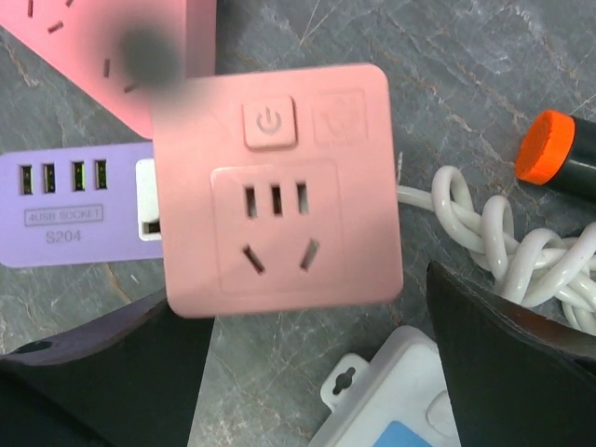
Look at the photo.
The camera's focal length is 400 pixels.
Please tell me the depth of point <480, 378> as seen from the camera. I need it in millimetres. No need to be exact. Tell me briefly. Along the camera's viewing axis, point <480, 378> is 95 millimeters out.
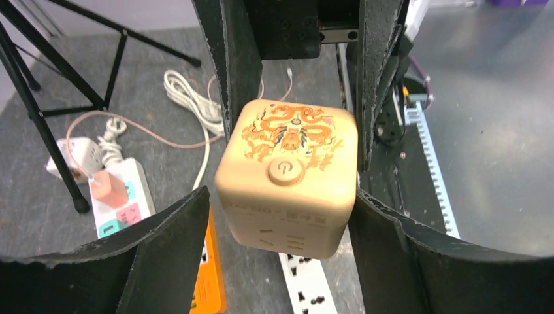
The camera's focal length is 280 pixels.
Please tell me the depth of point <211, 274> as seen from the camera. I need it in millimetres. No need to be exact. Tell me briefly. Along the camera's viewing axis, point <211, 274> is 361 millimeters out.
